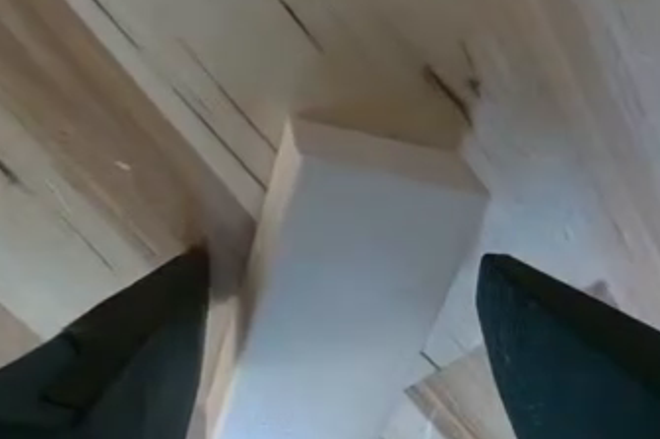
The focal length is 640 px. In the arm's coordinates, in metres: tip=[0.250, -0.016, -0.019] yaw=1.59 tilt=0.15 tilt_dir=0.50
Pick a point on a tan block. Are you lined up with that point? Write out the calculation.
Tan block: pixel (349, 298)
Where the gripper would land: (354, 286)
Offset right in the picture ≈ -0.004 m
Offset up in the picture ≈ 0.008 m
Picture right, in the arm's axes = (cos(yaw), sin(yaw)) = (cos(1.59), sin(1.59)) = (-0.019, 1.000)
Picture up, in the arm's axes = (-sin(yaw), cos(yaw)) = (-1.000, -0.019)
Move = offset right · picture right + offset up · picture up = -0.004 · (-0.019, 1.000) + 0.008 · (-1.000, -0.019) = (-0.008, -0.004) m
Goal = tip + move = (0.250, -0.016) + (-0.008, -0.004) = (0.242, -0.020) m
Distance to move = √((-0.008)² + (-0.004)²) = 0.009 m
Lined up (within 0.02 m)? 0.009 < 0.02, so yes
